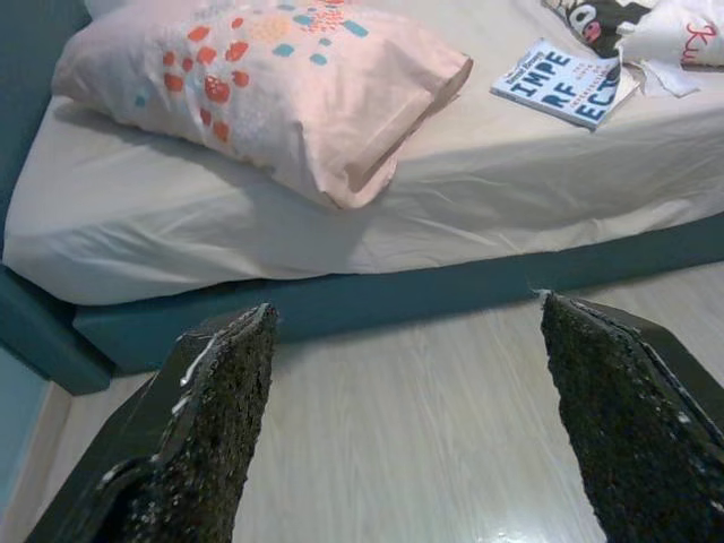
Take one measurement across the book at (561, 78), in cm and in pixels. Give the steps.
True size ~ 18.7 cm
Edge pixels: (518, 62), (622, 101)
Size in pixels = sqrt((622 - 518)**2 + (101 - 62)**2) = 111 px
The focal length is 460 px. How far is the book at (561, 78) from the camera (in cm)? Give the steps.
Depth = focal length * true size / size in pixels = 460 * 18.7 / 111 = 77.5 cm
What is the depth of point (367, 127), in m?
0.607
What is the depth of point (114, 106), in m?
0.760
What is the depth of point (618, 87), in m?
0.700
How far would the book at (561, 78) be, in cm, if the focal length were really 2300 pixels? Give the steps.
Depth = focal length * true size / size in pixels = 2300 * 18.7 / 111 = 387.5 cm
